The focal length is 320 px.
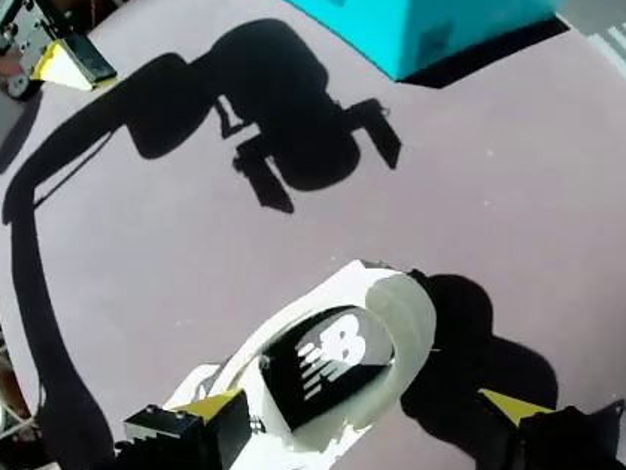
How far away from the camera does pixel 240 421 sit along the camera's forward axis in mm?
92

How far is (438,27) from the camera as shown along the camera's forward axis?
0.211 metres

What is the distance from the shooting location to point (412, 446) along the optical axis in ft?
0.649

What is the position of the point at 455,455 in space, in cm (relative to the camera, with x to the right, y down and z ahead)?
(11.1, 17.8, 18.9)

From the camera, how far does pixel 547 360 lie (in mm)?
193

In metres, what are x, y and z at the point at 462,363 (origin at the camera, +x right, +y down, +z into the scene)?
(0.114, 0.097, 0.207)

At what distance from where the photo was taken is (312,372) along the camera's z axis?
0.611 ft

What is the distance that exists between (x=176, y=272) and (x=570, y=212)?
0.360 m

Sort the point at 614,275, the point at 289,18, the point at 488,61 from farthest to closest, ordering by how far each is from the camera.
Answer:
the point at 289,18
the point at 488,61
the point at 614,275

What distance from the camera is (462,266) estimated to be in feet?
0.733

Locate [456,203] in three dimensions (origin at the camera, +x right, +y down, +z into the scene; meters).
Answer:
(0.115, -0.028, 0.235)

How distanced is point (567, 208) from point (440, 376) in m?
0.193

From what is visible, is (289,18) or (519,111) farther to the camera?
(289,18)

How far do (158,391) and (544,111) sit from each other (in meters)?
0.467

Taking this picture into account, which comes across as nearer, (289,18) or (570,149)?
(570,149)

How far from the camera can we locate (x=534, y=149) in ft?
0.768

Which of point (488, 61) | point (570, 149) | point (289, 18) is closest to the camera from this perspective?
point (570, 149)

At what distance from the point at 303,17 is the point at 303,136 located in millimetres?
179

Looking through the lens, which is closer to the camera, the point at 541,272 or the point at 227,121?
the point at 541,272

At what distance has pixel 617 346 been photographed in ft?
0.586

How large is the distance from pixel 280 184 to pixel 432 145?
133 mm

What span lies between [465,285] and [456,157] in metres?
0.110

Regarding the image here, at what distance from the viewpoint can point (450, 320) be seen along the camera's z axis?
0.216 metres
